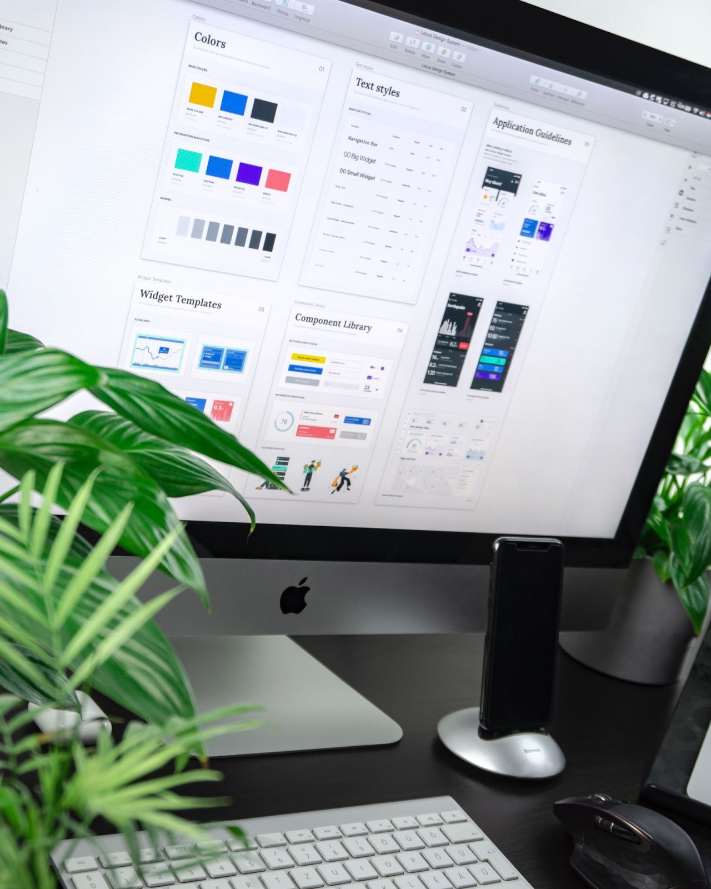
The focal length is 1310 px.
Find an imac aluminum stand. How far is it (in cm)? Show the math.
Position in the image: (281, 696)
Edges: (171, 639), (396, 740)
Size in the image = √((396 - 171)² + (740 - 639)²) = 247 px
Physical size ≈ 17.9 cm
Distance = focal length × physical size / size in the image = 1310 × 17.9 / 247 = 94.9 cm
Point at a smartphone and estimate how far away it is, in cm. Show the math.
Position in the image: (522, 635)
Edges: (513, 731), (531, 537)
Size in the image = √((531 - 513)² + (731 - 537)²) = 195 px
Physical size ≈ 14.3 cm
Distance = focal length × physical size / size in the image = 1310 × 14.3 / 195 = 96.1 cm
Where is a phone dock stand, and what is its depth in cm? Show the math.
Position in the image: (500, 748)
Edges: (437, 728), (564, 767)
Size in the image = √((564 - 437)² + (767 - 728)²) = 133 px
Physical size ≈ 9.7 cm
Distance = focal length × physical size / size in the image = 1310 × 9.7 / 133 = 95.5 cm
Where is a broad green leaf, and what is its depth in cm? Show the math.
Position in the image: (175, 420)
Edges: (100, 380), (287, 488)
Size in the image = √((287 - 100)² + (488 - 380)²) = 216 px
Physical size ≈ 11.1 cm
Distance = focal length × physical size / size in the image = 1310 × 11.1 / 216 = 67.3 cm
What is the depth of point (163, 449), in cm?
67.5
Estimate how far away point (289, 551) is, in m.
0.915
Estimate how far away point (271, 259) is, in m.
0.845
